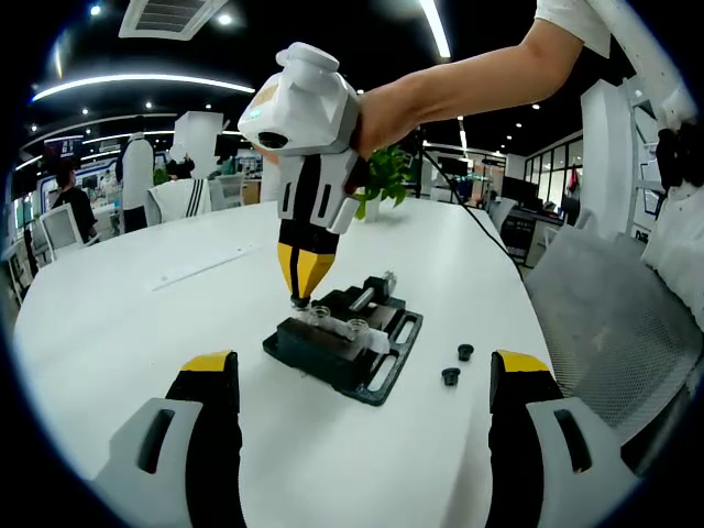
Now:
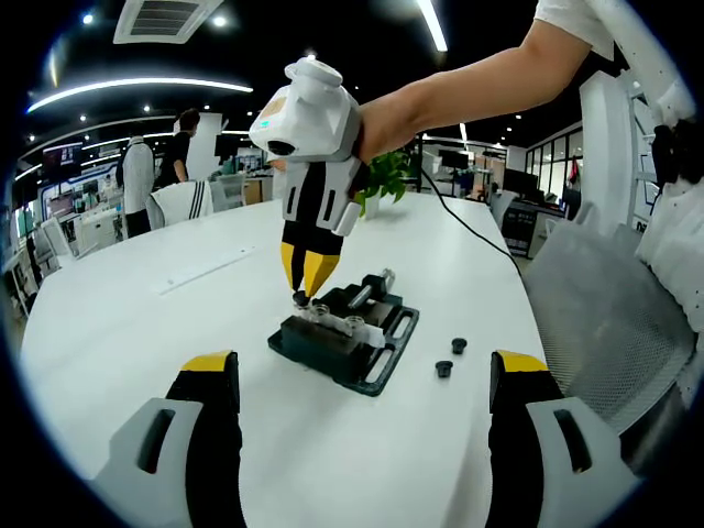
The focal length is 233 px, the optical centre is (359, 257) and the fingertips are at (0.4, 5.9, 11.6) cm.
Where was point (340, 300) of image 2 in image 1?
[341, 303]
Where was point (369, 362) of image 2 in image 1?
[371, 369]
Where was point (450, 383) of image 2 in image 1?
[456, 391]
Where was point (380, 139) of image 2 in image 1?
[378, 130]
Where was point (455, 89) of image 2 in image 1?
[455, 81]
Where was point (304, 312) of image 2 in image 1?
[302, 314]
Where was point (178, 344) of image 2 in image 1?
[172, 343]
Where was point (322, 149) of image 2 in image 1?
[318, 139]
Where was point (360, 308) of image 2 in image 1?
[362, 311]
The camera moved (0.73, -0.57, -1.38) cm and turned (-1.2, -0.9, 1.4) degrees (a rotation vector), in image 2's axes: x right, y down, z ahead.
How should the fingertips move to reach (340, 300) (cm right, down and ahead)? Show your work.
Same point in image 1: (341, 303)
Lens distortion: small
Corrected for the turn = (341, 303) rotated by (1.2, 0.9, -1.4) degrees = (346, 298)
Disparity in x = 346 - 340 = 6 px, too small to triangulate
Depth by eye ≈ 30.6 cm
Right of the camera ≈ -2.5 cm
Down from the camera ≈ 5.8 cm
From the fingertips = (right, down, depth) - fingertips = (-2.5, 5.8, 30.6) - (0.4, 5.9, 11.6) = (-2.9, -0.1, 19.0) cm
Between the fingers? no
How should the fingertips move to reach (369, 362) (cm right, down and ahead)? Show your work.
Same point in image 1: (371, 369)
Lens distortion: small
Corrected for the turn = (371, 369) rotated by (1.2, 0.9, -1.4) degrees = (377, 363)
Disparity in x = 377 - 369 = 8 px, too small to triangulate
Depth by eye ≈ 22.4 cm
Right of the camera ≈ 1.0 cm
Down from the camera ≈ 10.9 cm
From the fingertips = (right, down, depth) - fingertips = (1.0, 10.9, 22.4) - (0.4, 5.9, 11.6) = (0.6, 5.0, 10.8) cm
Between the fingers? no
